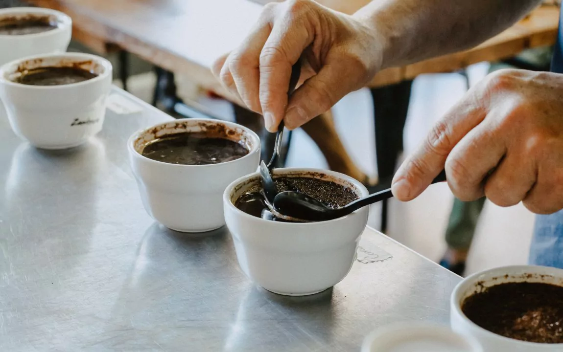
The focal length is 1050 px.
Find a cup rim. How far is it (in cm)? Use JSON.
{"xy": [281, 171], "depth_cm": 75.5}
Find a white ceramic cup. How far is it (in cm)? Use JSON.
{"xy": [295, 241], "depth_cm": 68.4}
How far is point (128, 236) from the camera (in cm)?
79.5
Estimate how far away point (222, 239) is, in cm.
79.5
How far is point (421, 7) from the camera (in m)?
0.919
